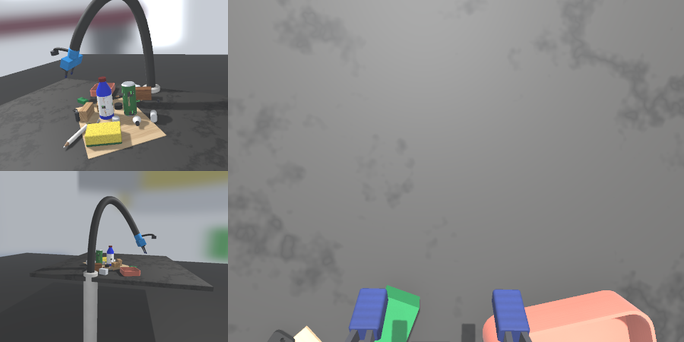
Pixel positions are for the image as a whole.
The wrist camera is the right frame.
> For alignment with the block @ column 399, row 315, is a rightward move of the end effector required?
Options: No | Yes
No
> How far ahead along the tool axis is the block @ column 399, row 315 from the TCP?
Options: 0.108 metres | 0.063 metres
0.063 metres
